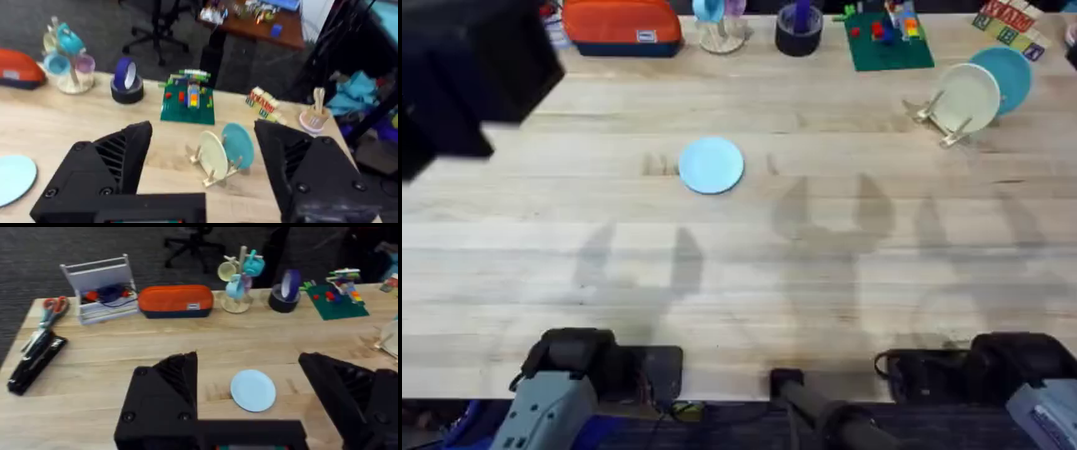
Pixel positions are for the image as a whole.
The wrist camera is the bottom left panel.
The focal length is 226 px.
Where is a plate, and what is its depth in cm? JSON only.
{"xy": [253, 389], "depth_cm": 58.5}
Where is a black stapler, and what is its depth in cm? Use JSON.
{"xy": [34, 363], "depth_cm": 59.3}
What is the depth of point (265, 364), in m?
0.64
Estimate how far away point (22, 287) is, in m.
2.10
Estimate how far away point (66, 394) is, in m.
0.58
